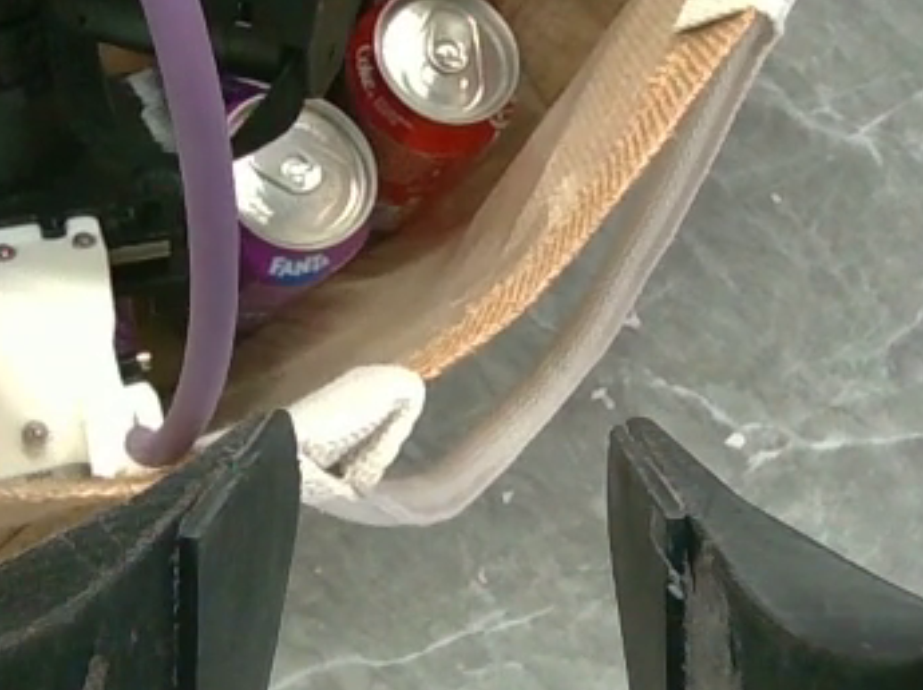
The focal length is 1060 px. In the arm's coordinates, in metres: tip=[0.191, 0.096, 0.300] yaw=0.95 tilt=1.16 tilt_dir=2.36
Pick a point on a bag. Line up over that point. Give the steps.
Bag: at (688, 102)
Going straight down, the gripper lands at: (366, 467)
Error right in the picture ≈ 0.072 m
Error up in the picture ≈ 0.086 m
Picture right, in the arm's axes = (cos(yaw), sin(yaw)) = (cos(0.95), sin(0.95)) = (0.582, 0.813)
Picture up, in the arm's axes = (-sin(yaw), cos(yaw)) = (-0.813, 0.582)
Move = error right × picture right + error up × picture up = 0.072 × (0.582, 0.813) + 0.086 × (-0.813, 0.582) = (-0.028, 0.109) m
Target = tip + move = (0.191, 0.096) + (-0.028, 0.109) = (0.163, 0.205) m
Distance to move = √((-0.028)² + 0.109²) = 0.113 m
Lined up to begin with (within 0.02 m)? 0.113 ≥ 0.02, so no
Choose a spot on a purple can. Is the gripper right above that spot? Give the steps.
Purple can: at (300, 193)
Going straight down, the gripper lands at: (366, 467)
Error right in the picture ≈ 0.002 m
Error up in the picture ≈ 0.099 m
Picture right, in the arm's axes = (cos(yaw), sin(yaw)) = (cos(0.95), sin(0.95)) = (0.582, 0.813)
Picture up, in the arm's axes = (-sin(yaw), cos(yaw)) = (-0.813, 0.582)
Move = error right × picture right + error up × picture up = 0.002 × (0.582, 0.813) + 0.099 × (-0.813, 0.582) = (-0.079, 0.059) m
Target = tip + move = (0.191, 0.096) + (-0.079, 0.059) = (0.112, 0.155) m
Distance to move = √((-0.079)² + 0.059²) = 0.099 m
Lined up (within 0.02 m)? 0.099 ≥ 0.02, so no
